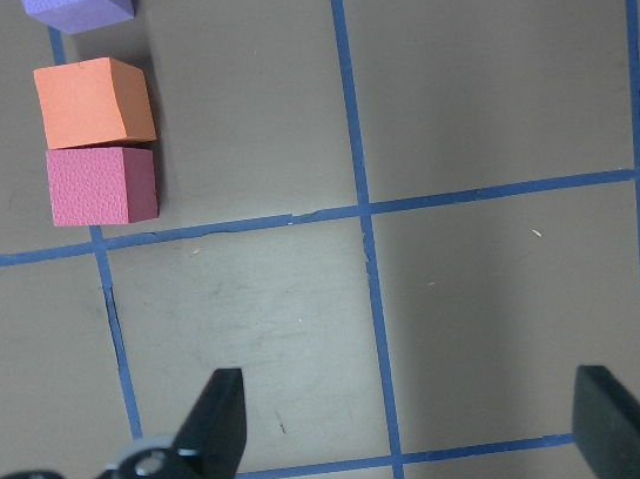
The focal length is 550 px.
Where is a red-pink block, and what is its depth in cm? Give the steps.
Location: (99, 187)
Opposite edges: (101, 148), (104, 223)
Span in pixels = sqrt((104 - 101)**2 + (223 - 148)**2) = 75 px
Physical span ~ 5.8 cm
Distance from the camera = focal length * physical span / span in pixels = 550 * 5.8 / 75 = 42.5 cm
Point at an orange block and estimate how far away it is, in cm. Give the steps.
Location: (94, 100)
Opposite edges: (43, 114), (147, 96)
Span in pixels = sqrt((147 - 43)**2 + (114 - 96)**2) = 106 px
Physical span ~ 7.9 cm
Distance from the camera = focal length * physical span / span in pixels = 550 * 7.9 / 106 = 41.0 cm
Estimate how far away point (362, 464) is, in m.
0.518
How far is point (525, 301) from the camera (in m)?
0.491
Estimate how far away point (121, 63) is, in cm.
42.9
